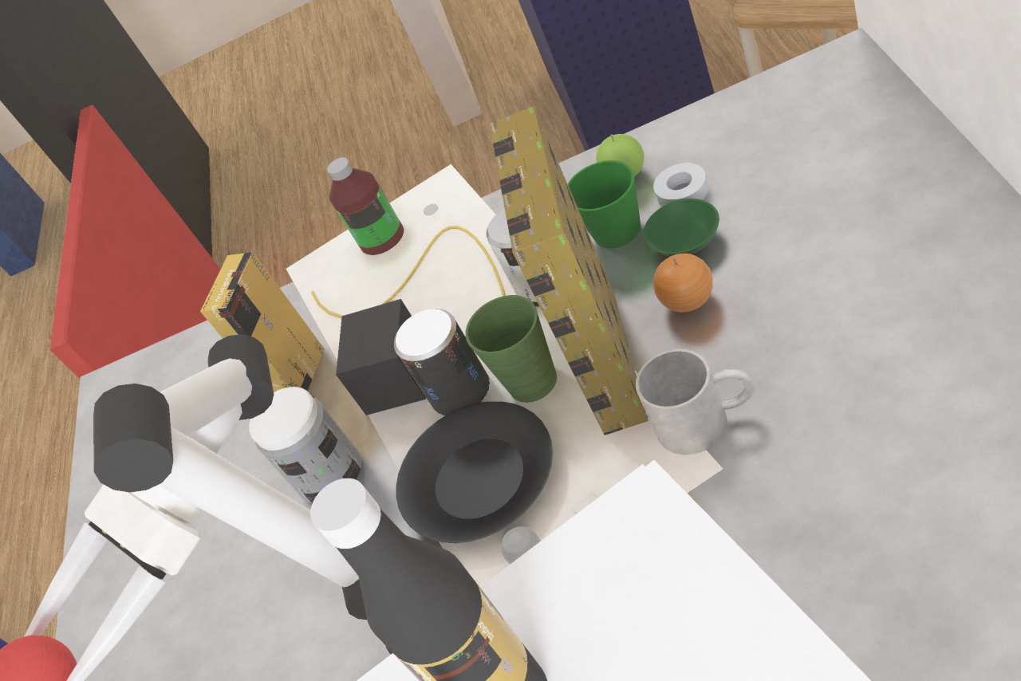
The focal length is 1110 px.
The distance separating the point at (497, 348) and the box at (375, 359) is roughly 0.14 m.
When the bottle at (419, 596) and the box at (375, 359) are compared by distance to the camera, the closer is the bottle.
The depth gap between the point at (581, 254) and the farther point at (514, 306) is 0.16 m.
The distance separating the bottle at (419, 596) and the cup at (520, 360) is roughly 0.61 m.
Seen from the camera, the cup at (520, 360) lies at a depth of 1.17 m.
